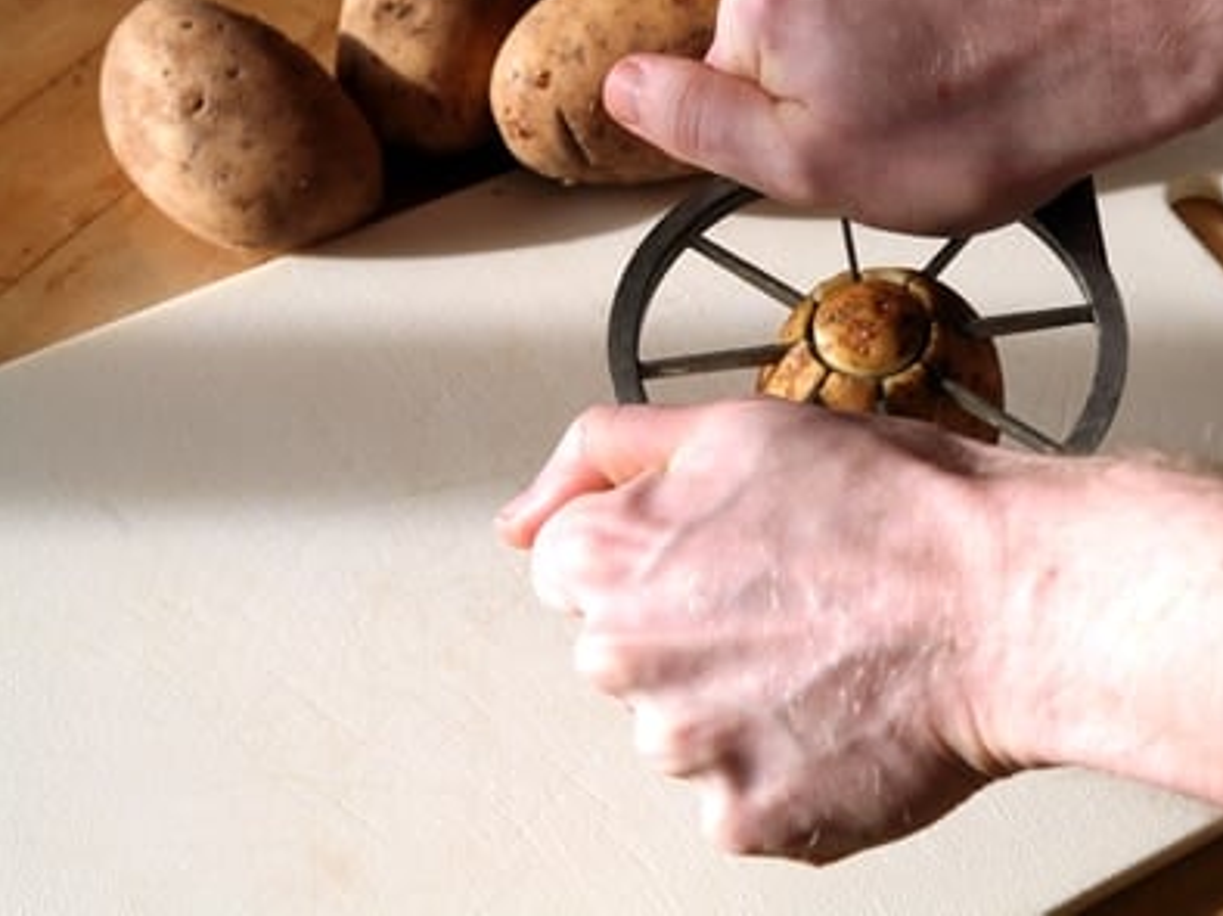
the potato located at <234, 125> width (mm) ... 53
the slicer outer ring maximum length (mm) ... 108
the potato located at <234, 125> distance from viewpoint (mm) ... 704
